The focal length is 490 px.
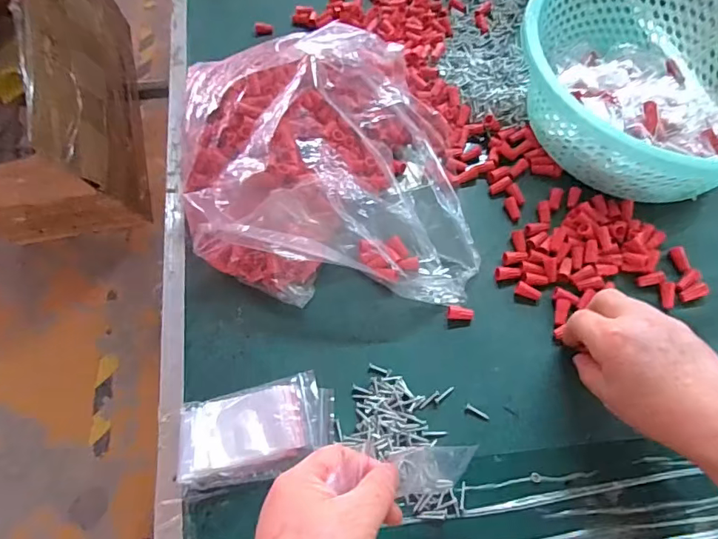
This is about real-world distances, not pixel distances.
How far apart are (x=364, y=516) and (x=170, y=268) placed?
1.024 ft

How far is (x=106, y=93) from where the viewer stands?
1158 millimetres

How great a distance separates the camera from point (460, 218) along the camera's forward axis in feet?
1.534

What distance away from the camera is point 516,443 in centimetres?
38.9

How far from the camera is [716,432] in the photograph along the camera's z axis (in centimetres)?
29.8

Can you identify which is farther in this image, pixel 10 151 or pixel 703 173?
pixel 10 151

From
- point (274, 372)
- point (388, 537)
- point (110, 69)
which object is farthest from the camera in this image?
point (110, 69)

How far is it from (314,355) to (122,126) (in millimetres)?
1087

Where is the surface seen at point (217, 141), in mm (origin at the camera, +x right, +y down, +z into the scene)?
(-137, -124, 477)

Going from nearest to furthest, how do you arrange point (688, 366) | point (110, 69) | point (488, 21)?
point (688, 366) → point (488, 21) → point (110, 69)

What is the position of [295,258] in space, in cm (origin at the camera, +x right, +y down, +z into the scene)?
(-5.8, -1.0, 44.9)

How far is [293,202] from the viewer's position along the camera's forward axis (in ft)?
1.475

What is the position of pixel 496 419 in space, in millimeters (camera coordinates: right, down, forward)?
(111, 121, 400)

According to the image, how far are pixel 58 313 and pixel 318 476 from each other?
1.322 metres

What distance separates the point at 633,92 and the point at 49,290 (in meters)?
1.424

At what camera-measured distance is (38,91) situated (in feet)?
3.169

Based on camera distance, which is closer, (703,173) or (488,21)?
(703,173)

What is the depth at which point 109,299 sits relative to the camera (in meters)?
1.259

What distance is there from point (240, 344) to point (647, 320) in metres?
0.322

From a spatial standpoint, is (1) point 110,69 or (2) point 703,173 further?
(1) point 110,69

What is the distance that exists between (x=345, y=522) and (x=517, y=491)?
17.3cm

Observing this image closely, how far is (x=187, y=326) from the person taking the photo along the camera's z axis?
1.475 feet

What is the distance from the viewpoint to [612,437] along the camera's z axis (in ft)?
1.275
